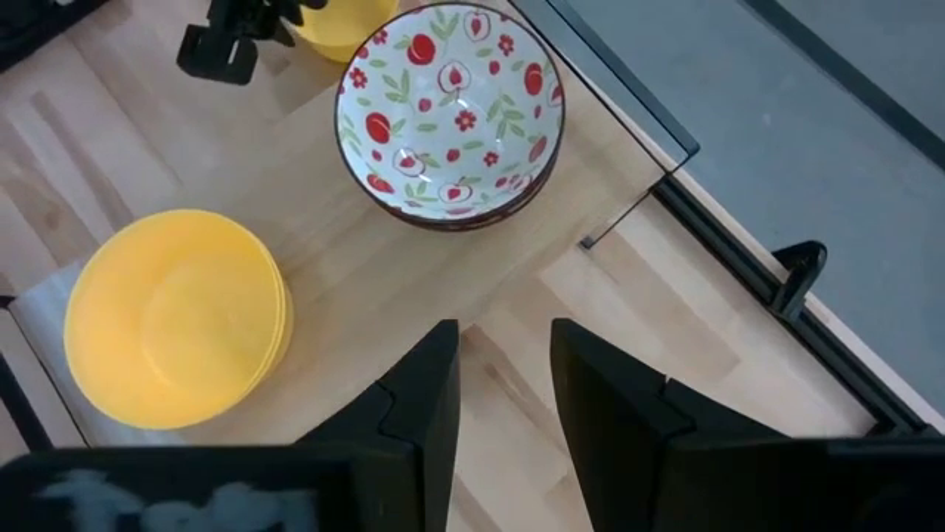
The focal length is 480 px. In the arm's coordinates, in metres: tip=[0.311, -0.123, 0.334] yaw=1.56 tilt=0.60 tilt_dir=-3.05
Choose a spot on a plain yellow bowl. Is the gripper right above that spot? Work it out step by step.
Plain yellow bowl: at (179, 316)
Going straight down, the gripper lands at: (507, 373)
Offset right in the picture ≈ -0.202 m
Offset up in the picture ≈ 0.029 m
Picture right, in the arm's axes = (cos(yaw), sin(yaw)) = (cos(1.56), sin(1.56)) = (0.011, 1.000)
Picture up, in the arm's axes = (-sin(yaw), cos(yaw)) = (-1.000, 0.011)
Move = offset right * picture right + offset up * picture up = -0.202 * (0.011, 1.000) + 0.029 * (-1.000, 0.011) = (-0.031, -0.202) m
Target = tip + move = (0.311, -0.123) + (-0.031, -0.202) = (0.280, -0.325) m
Length of the move = sqrt((-0.031)^2 + (-0.202)^2) = 0.204 m
Lined up (within 0.02 m)? 0.204 >= 0.02, so no
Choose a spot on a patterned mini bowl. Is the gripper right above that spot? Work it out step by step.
Patterned mini bowl: at (451, 102)
Going straight down, the gripper lands at: (507, 373)
Offset right in the picture ≈ -0.034 m
Offset up in the picture ≈ 0.157 m
Picture right, in the arm's axes = (cos(yaw), sin(yaw)) = (cos(1.56), sin(1.56)) = (0.011, 1.000)
Picture up, in the arm's axes = (-sin(yaw), cos(yaw)) = (-1.000, 0.011)
Move = offset right * picture right + offset up * picture up = -0.034 * (0.011, 1.000) + 0.157 * (-1.000, 0.011) = (-0.157, -0.032) m
Target = tip + move = (0.311, -0.123) + (-0.157, -0.032) = (0.154, -0.155) m
Length of the move = sqrt((-0.157)^2 + (-0.032)^2) = 0.160 m
Lined up (within 0.02 m)? 0.160 >= 0.02, so no
